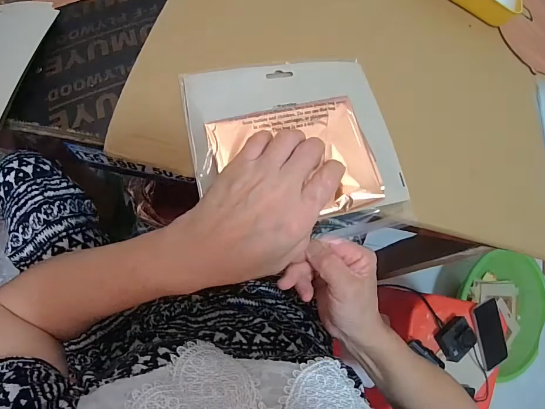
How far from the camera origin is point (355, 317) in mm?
317

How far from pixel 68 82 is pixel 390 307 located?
0.732 m

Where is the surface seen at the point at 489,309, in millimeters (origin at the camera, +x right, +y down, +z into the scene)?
(490, 238, 683)

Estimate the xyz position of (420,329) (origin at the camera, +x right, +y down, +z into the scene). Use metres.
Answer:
(0.310, 0.262, 0.678)

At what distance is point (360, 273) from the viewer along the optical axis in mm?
329

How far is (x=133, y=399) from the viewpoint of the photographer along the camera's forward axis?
213 mm

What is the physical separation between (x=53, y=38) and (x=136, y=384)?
39.7 centimetres

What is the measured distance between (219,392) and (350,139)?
24.7 centimetres

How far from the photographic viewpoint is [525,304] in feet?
3.934

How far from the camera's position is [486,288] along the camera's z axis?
113.3 centimetres

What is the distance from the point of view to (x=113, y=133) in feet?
1.048

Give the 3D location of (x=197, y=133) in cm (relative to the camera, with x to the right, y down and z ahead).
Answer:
(-6.9, -6.6, 32.6)

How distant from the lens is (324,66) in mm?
365

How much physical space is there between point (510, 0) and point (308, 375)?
578mm

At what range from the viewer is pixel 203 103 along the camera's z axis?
0.345 m

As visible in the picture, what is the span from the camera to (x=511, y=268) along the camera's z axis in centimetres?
149.4

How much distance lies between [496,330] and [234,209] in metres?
0.758
